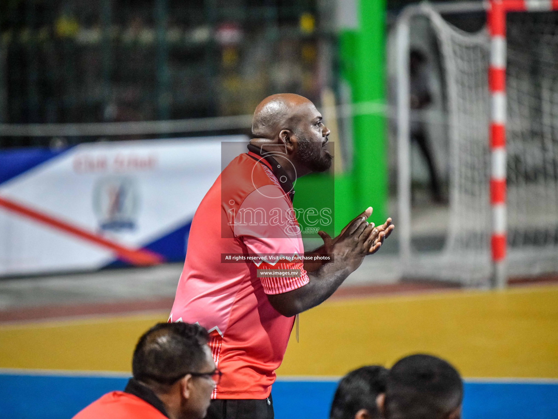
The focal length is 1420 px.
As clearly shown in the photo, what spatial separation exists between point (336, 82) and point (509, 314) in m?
12.2

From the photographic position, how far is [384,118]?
25.2 metres

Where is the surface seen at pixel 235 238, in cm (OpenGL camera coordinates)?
(-15, -10, -498)

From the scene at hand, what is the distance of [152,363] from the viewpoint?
443 centimetres

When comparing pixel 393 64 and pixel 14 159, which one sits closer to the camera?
pixel 14 159

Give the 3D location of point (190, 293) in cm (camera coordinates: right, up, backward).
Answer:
(-32, -31, -516)

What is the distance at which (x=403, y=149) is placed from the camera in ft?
62.9

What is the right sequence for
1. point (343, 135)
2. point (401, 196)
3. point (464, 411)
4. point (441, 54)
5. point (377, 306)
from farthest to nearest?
1. point (441, 54)
2. point (343, 135)
3. point (401, 196)
4. point (377, 306)
5. point (464, 411)

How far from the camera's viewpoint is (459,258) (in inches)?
773

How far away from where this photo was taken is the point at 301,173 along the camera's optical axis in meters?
5.27

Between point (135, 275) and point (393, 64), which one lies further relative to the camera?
point (393, 64)

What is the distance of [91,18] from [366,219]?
22113 millimetres

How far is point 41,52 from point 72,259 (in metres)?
8.50

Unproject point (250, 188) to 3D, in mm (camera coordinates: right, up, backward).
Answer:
(-99, 74, -4973)

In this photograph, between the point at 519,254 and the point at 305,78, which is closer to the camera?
the point at 519,254

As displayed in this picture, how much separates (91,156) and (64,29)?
315 inches

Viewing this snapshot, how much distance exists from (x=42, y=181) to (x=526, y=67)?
9.81 m

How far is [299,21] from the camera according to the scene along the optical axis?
27188mm

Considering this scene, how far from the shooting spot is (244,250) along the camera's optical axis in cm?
500

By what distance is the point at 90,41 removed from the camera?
2667 cm

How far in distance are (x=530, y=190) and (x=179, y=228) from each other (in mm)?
7848

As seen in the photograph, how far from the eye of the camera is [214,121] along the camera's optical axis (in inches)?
1030

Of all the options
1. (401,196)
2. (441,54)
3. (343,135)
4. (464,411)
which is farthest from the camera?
(441,54)
